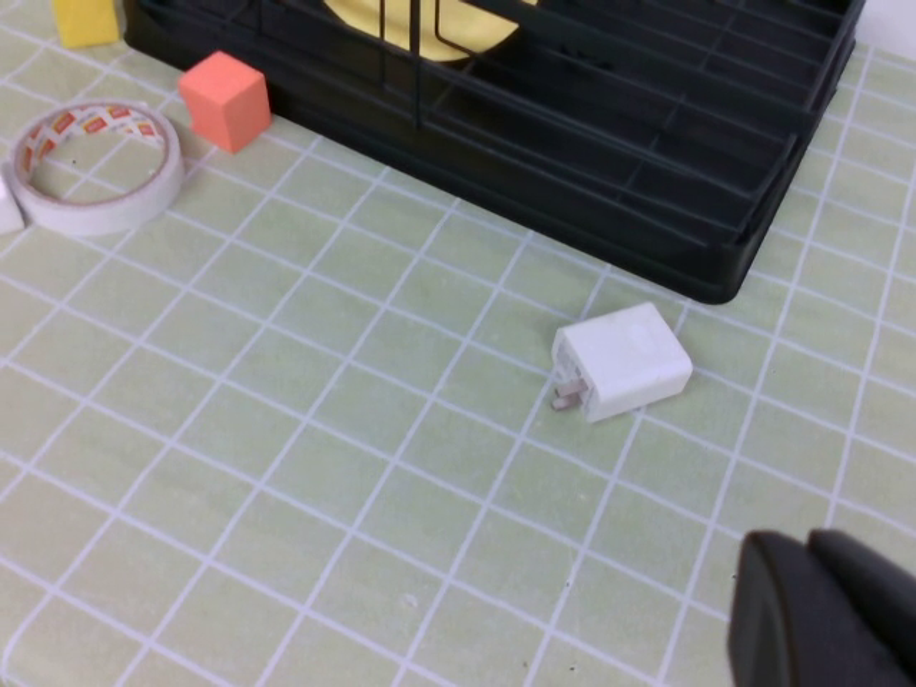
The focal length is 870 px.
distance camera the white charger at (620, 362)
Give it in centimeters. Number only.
43.4

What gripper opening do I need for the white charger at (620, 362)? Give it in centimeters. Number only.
6.6

